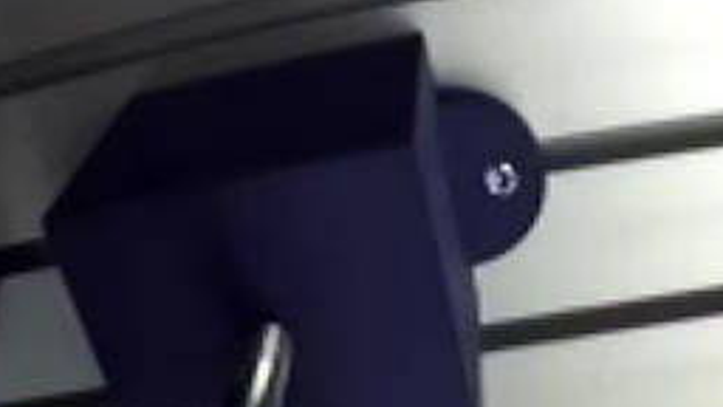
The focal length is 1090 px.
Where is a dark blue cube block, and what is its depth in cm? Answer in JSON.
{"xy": [249, 210], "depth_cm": 19.9}
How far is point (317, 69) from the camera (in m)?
0.24
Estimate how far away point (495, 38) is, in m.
0.25
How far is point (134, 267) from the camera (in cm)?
20.5
